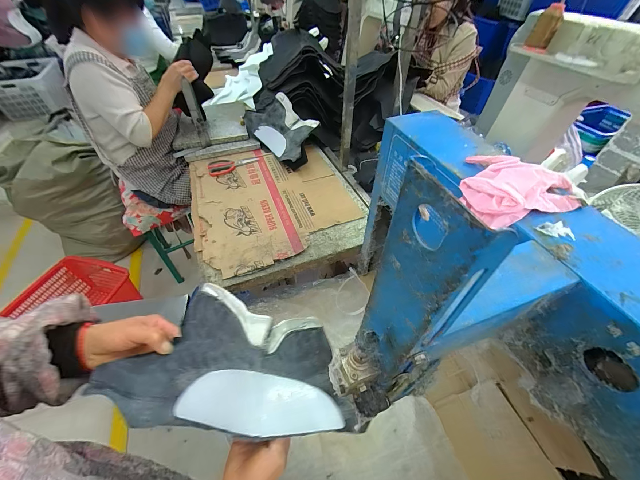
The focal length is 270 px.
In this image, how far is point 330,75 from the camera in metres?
1.152

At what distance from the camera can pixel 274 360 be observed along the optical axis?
42.0cm

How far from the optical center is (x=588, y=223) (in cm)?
30.8

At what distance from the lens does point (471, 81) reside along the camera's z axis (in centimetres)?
168.2

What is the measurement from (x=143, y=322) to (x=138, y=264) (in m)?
1.490

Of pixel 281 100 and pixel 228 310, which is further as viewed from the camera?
pixel 281 100

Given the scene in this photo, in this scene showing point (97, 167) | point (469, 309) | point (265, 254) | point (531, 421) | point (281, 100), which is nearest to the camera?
point (469, 309)

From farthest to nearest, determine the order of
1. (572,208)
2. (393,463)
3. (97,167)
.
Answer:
(97,167), (393,463), (572,208)

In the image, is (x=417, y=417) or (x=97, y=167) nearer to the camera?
(x=417, y=417)

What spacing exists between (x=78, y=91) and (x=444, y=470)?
1386mm

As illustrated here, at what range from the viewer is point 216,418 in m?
0.315

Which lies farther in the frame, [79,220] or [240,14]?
[240,14]

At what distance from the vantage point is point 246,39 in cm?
184.7

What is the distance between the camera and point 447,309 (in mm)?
159

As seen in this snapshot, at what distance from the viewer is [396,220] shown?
169 millimetres

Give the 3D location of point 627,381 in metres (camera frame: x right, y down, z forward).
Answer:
(0.276, 0.127, 0.244)

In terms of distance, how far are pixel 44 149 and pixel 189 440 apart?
4.708ft

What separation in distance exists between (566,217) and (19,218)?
8.914 ft

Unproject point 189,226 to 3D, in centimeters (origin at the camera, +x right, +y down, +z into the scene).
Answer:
(-69.0, -7.2, 143.4)

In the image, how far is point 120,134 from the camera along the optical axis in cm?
94.1

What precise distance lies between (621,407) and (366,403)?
0.765ft

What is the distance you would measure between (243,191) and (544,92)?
0.937m

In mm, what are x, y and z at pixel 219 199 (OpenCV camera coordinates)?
(-323, -129, 871)
